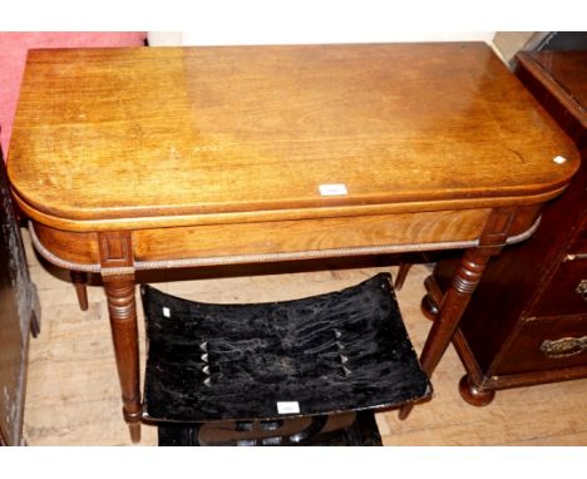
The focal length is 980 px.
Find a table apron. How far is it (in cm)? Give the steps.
Pixel: (271, 242)
Opposite edges: (38, 250), (534, 227)
Span in pixels = √((534 − 38)² + (250 − 227)²) = 497 px
True span ≈ 81.6 cm
Depth = focal length × true span / span in pixels = 980 × 81.6 / 497 = 160.9 cm
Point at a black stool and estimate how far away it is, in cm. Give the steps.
Pixel: (277, 368)
Opposite edges: (147, 375), (415, 360)
Span in pixels = √((415 − 147)² + (375 − 360)²) = 268 px
True span ≈ 54.0 cm
Depth = focal length × true span / span in pixels = 980 × 54.0 / 268 = 197.5 cm
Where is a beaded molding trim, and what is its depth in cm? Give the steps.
Pixel: (266, 255)
Opposite edges: (40, 255), (537, 228)
Span in pixels = √((537 − 40)² + (255 − 228)²) = 498 px
True span ≈ 82.3 cm
Depth = focal length × true span / span in pixels = 980 × 82.3 / 498 = 162.0 cm
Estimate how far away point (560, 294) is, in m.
1.896
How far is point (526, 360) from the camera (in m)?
2.067
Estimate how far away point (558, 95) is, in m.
1.802
